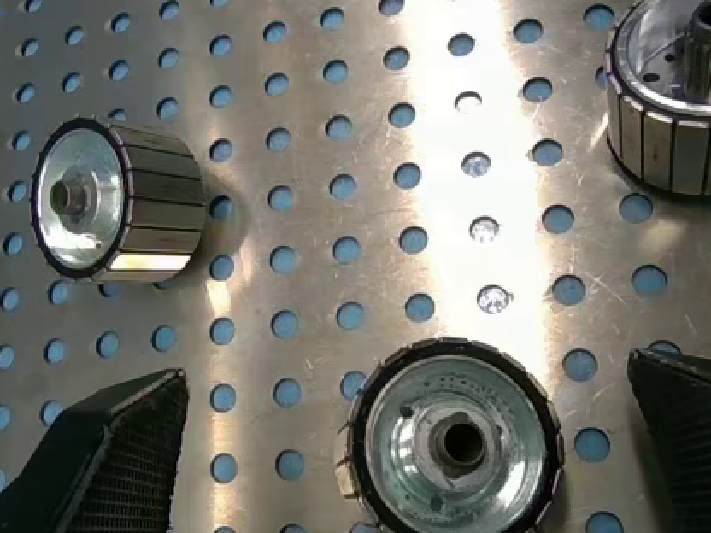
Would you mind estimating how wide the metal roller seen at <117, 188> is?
4.0 centimeters.
